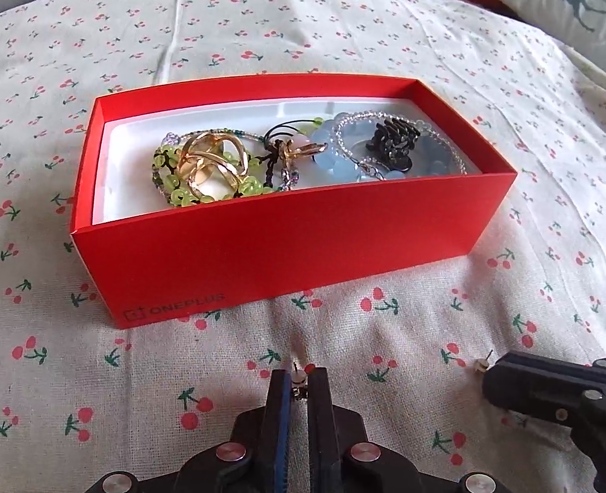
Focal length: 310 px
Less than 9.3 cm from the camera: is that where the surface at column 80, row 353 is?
No
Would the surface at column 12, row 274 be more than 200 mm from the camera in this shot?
No
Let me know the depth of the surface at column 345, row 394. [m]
0.130 m
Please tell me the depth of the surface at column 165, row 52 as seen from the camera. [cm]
28.1 cm
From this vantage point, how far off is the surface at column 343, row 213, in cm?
12.6 cm
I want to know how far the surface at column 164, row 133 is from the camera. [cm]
15.8 cm
